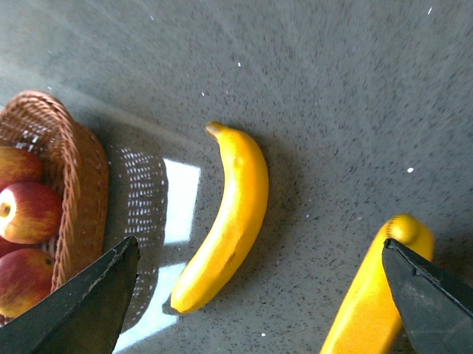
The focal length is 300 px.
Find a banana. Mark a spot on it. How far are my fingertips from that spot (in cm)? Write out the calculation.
Where the fingertips would meet: at (259, 246), depth ≈ 10.0 cm
Banana: at (222, 252), depth ≈ 25.4 cm
Forward = object depth - fingertip depth = 25.4 - 10.0 = 15.4 cm
Right of the fingertips ≈ -2.0 cm
Down from the fingertips ≈ 4.0 cm
Distance = √(forward² + right² + down²) = √(15.4² + (-2.0)² + 4.0²) = 16.0 cm
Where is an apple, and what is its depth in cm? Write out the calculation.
Position in the image: (30, 206)
Edge pixels: (31, 182), (31, 243)
Size in the image = 243 - 182 = 61 px
Actual size ≈ 7.2 cm
Depth = focal length · actual size / size in the image = 300 · 7.2 / 61 = 35.4 cm
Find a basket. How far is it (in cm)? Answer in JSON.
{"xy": [37, 125], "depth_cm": 40.4}
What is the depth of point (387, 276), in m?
0.096
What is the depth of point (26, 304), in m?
0.316
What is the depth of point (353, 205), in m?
0.248
